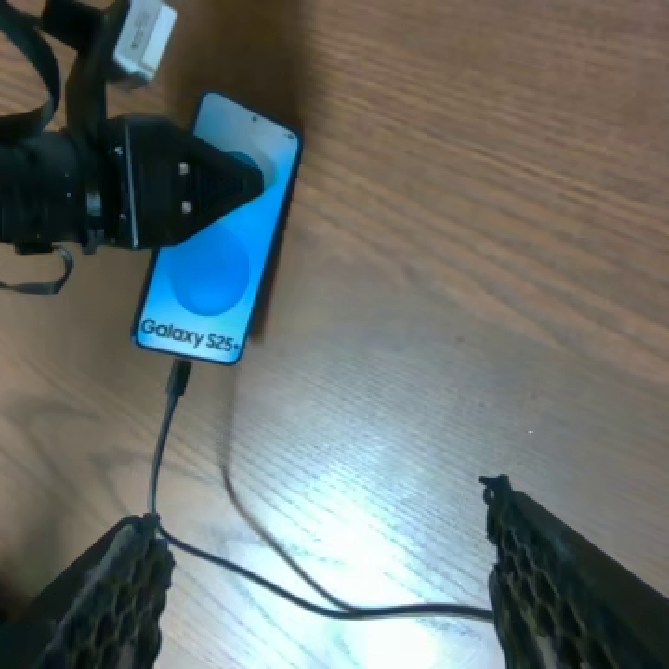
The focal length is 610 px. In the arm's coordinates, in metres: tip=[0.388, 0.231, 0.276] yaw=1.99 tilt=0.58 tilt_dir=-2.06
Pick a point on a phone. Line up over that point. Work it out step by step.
Phone: pixel (207, 275)
Where the gripper would land: (482, 399)
Gap right in the image ≈ -0.158 m
Gap up in the image ≈ 0.074 m
Image right, in the arm's axes = (cos(yaw), sin(yaw)) = (cos(1.99), sin(1.99)) = (-0.407, 0.913)
Image up, in the arm's axes = (-sin(yaw), cos(yaw)) = (-0.913, -0.407)
Move = gap right × image right + gap up × image up = -0.158 × (-0.407, 0.913) + 0.074 × (-0.913, -0.407) = (-0.003, -0.174) m
Target = tip + move = (0.388, 0.231) + (-0.003, -0.174) = (0.385, 0.057) m
Distance to move = √((-0.003)² + (-0.174)²) = 0.174 m
Lined up before the move (within 0.02 m)? 0.174 ≥ 0.02, so no
